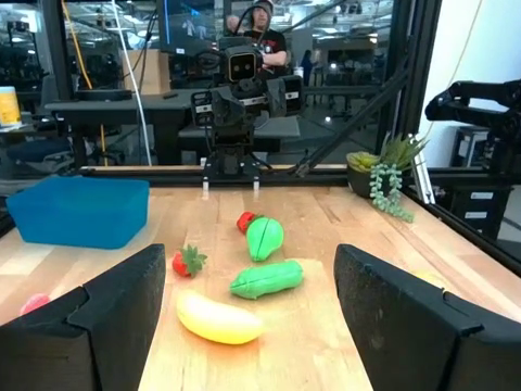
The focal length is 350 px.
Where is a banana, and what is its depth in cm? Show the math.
Pixel: (220, 322)
Endpoints: (175, 306), (258, 336)
Apparent size = √((258 - 175)² + (336 - 306)²) = 88 px
Real size ≈ 8.6 cm
Distance from the camera = focal length × real size / apparent size = 350 × 8.6 / 88 = 34.2 cm
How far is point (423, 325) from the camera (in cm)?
6.7
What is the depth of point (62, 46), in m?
1.068
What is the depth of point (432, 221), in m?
0.583
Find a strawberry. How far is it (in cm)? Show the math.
Pixel: (189, 260)
Endpoints: (177, 272), (197, 252)
Apparent size = √((197 - 177)² + (272 - 252)²) = 28 px
Real size ≈ 3.6 cm
Distance from the camera = focal length × real size / apparent size = 350 × 3.6 / 28 = 45.0 cm
